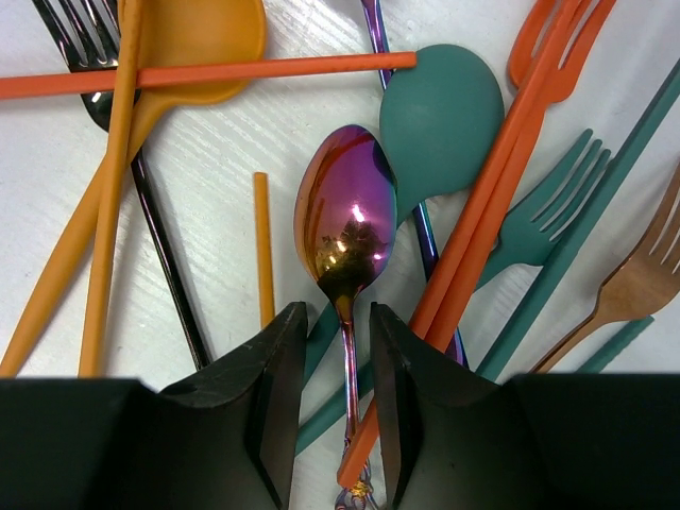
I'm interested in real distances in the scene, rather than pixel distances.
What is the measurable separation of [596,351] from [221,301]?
142 millimetres

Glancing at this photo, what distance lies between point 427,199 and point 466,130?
2.5 cm

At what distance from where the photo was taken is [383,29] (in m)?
0.125

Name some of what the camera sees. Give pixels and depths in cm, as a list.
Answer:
- purple spoon [345,214]: 12.4 cm

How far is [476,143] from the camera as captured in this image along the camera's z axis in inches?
5.11

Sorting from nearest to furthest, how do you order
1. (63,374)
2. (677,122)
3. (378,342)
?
1. (378,342)
2. (677,122)
3. (63,374)

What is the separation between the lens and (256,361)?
0.090 meters

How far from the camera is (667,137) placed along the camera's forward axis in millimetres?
137

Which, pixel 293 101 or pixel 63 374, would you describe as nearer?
pixel 293 101

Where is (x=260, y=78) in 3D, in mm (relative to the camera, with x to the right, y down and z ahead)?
(-22, -52, 124)

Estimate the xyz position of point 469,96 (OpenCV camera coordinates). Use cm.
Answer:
(4.0, -4.8, 12.6)

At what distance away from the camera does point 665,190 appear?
0.141 meters

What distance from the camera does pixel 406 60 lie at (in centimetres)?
12.1

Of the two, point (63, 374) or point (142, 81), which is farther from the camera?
point (63, 374)

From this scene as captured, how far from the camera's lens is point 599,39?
12.9 centimetres

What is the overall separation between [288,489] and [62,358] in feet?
0.354

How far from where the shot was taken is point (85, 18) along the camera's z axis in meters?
0.122

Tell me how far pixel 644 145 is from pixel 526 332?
0.072 m
